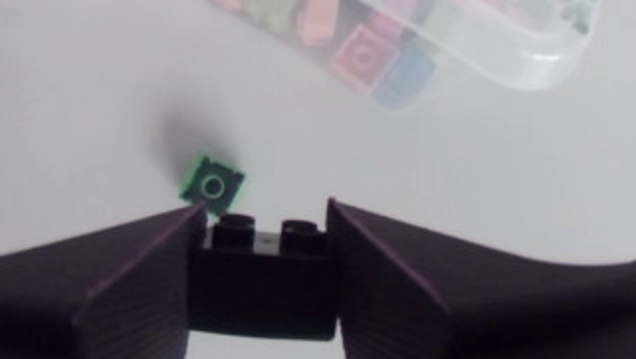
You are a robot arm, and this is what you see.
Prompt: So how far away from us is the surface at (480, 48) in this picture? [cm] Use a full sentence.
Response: The z-distance from the camera to the surface at (480, 48) is 12.2 cm.

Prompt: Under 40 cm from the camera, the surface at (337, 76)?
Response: Yes.

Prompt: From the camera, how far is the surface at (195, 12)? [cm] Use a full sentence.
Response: The surface at (195, 12) lies at roughly 29.4 cm from the camera.

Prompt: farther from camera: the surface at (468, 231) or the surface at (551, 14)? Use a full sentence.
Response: Comparing how far the surface at (468, 231) and the surface at (551, 14) are from the camera, the farther is the surface at (468, 231).

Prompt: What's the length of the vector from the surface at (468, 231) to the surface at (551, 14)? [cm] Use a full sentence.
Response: The straight-line distance between the surface at (468, 231) and the surface at (551, 14) is 17.8 cm.

